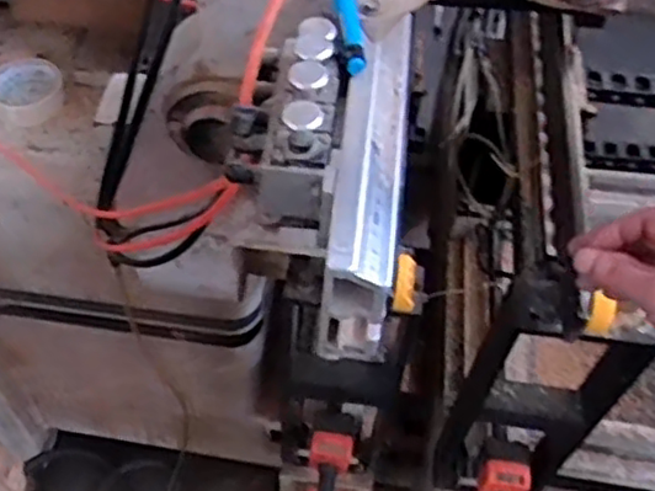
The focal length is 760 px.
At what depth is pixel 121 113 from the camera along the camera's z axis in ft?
1.935

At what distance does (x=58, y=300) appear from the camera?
3.534 feet

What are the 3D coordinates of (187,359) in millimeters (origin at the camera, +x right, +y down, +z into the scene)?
(-232, 190, 1231)

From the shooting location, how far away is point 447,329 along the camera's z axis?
47.59 inches

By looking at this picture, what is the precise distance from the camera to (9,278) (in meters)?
1.041

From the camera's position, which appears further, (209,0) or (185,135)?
(185,135)

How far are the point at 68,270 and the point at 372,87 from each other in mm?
690

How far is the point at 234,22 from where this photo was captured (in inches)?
20.02

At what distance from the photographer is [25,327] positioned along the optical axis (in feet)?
3.810

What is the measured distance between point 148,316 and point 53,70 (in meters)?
0.364

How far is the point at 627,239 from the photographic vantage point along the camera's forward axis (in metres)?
0.556

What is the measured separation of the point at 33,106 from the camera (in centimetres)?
89.7

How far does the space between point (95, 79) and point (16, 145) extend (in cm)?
14.6

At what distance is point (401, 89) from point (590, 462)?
1.083 metres

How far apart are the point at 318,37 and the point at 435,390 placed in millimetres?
904

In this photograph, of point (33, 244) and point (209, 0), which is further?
point (33, 244)

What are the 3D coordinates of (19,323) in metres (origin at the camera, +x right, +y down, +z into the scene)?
(-0.492, 0.124, 1.151)

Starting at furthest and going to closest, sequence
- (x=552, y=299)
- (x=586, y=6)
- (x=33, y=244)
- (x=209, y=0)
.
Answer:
1. (x=33, y=244)
2. (x=586, y=6)
3. (x=552, y=299)
4. (x=209, y=0)

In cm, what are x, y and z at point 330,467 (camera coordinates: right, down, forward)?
(0.2, 28.9, 99.4)

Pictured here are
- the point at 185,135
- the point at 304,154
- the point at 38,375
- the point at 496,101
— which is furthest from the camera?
the point at 38,375

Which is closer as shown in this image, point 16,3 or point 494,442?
point 16,3

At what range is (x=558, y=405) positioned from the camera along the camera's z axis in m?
0.899

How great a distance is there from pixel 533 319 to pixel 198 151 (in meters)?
0.360
